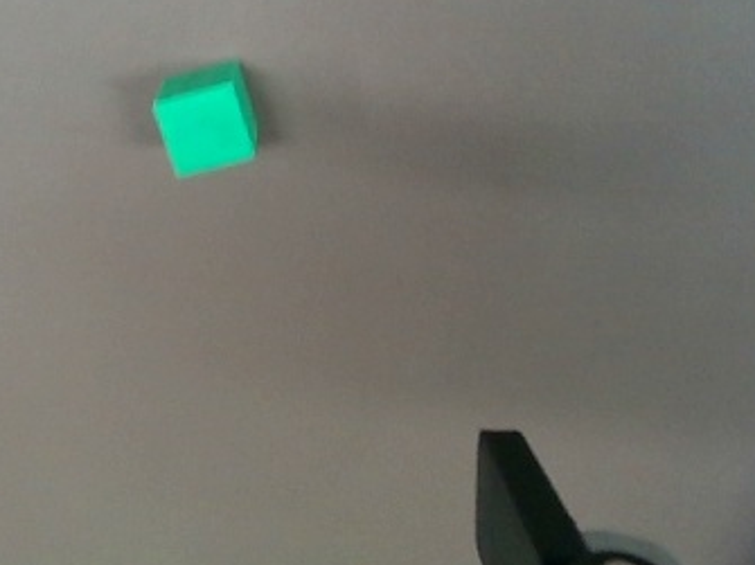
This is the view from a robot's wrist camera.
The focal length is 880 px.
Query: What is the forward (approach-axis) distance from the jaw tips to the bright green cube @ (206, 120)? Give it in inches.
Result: It's 7.7 in.
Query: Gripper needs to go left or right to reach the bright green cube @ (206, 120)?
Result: Should be left.
